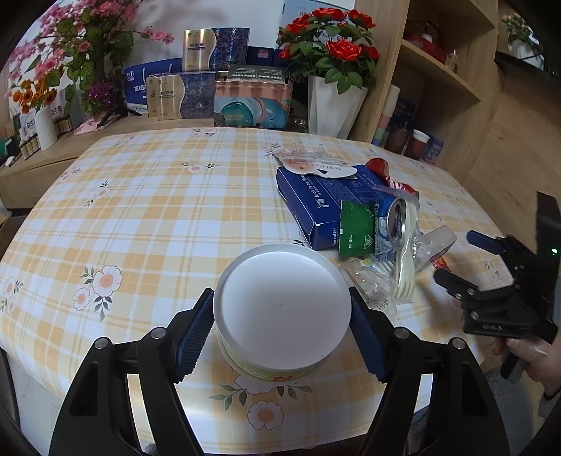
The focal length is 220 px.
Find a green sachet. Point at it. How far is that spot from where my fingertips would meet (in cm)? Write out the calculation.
Where the fingertips would meet: pixel (278, 289), depth ≈ 13.1 cm
Green sachet: pixel (355, 226), depth ≈ 20.0 cm
Ahead = object depth - fingertip depth = 20.0 - 13.1 = 6.9 cm
Right of the fingertips ≈ 7.4 cm
Down from the fingertips ≈ -4.2 cm
Distance = √(ahead² + right² + down²) = √(6.9² + 7.4² + (-4.2)²) = 11.0 cm
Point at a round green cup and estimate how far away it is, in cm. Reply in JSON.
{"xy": [280, 309], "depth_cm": 10.3}
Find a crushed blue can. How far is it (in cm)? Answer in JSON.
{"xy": [397, 221], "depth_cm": 19.1}
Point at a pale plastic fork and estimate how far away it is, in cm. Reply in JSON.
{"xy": [406, 267], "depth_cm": 20.2}
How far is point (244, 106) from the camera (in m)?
0.469
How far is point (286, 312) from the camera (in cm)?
10.2
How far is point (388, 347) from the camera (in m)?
0.065
